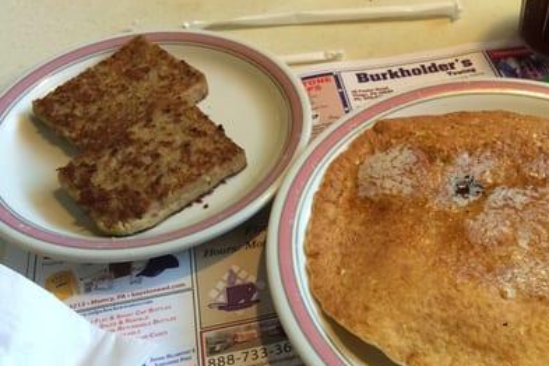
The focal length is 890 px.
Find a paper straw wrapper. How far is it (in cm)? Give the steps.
Position in the image: (334, 16)
Edges: (183, 24), (460, 7)
Size in pixels = sqrt((460 - 183)^2 + (24 - 7)^2) = 278 px
Real size: about 19.0 cm
Distance from the camera = focal length * real size / size in pixels = 890 * 19.0 / 278 = 60.8 cm
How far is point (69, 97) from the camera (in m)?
0.511
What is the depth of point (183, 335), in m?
0.432
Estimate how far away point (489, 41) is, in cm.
59.2
